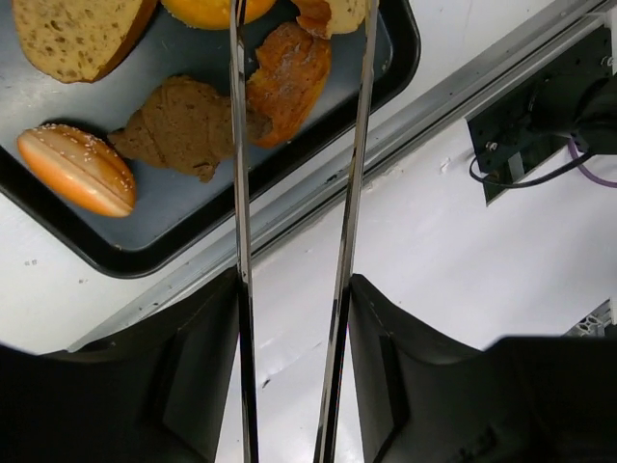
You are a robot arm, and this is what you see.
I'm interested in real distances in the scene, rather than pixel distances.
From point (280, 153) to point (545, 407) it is 13.0 in.
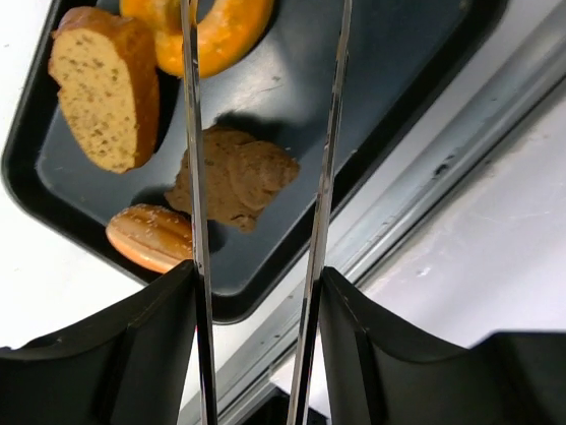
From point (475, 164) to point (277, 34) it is 6.7 in.
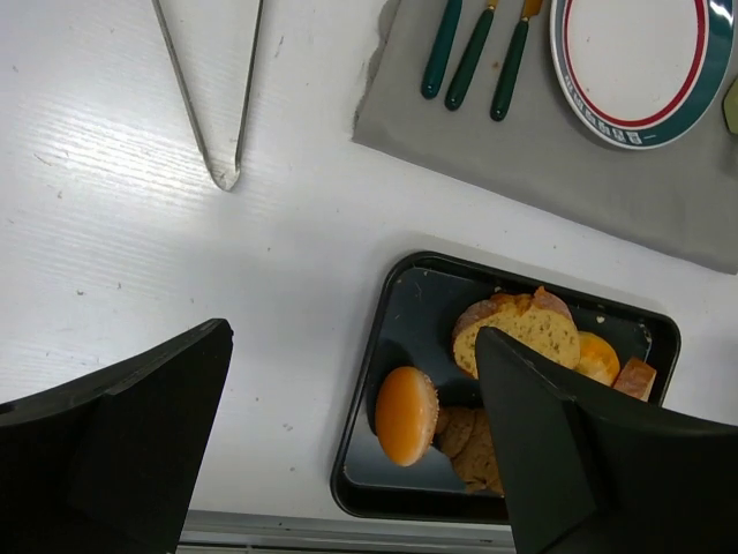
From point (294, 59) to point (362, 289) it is 7.2 in.
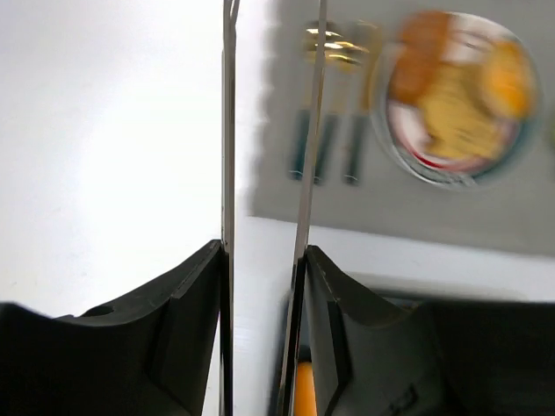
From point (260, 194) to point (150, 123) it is 5.9 in.
